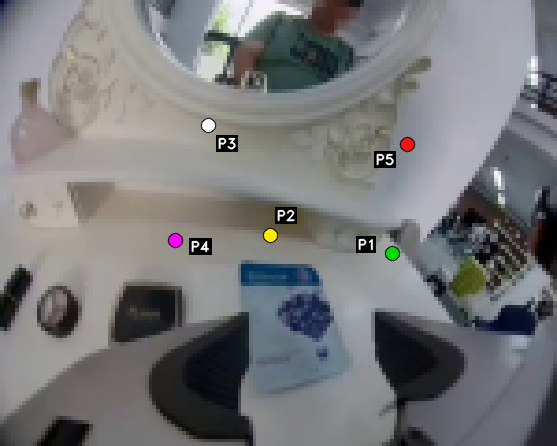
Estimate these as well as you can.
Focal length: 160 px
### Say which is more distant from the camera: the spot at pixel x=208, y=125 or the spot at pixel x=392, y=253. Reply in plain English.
The spot at pixel x=392, y=253, I'd say.

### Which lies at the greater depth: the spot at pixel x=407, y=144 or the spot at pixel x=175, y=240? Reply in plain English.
The spot at pixel x=407, y=144.

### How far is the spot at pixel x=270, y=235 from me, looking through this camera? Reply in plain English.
I'd estimate 11.3 in.

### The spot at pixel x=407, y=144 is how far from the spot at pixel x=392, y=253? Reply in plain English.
That's roughly 11.4 in.

